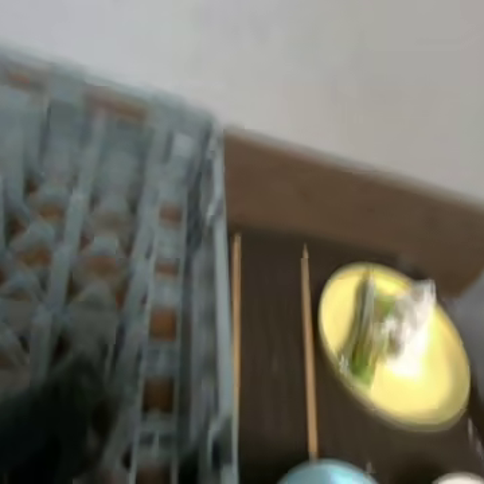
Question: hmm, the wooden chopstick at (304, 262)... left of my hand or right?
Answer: Hmm, right.

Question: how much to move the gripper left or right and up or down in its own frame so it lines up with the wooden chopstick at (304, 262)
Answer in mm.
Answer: Move 15 mm right and 173 mm down.

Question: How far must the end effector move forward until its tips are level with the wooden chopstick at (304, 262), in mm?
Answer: 377 mm forward.

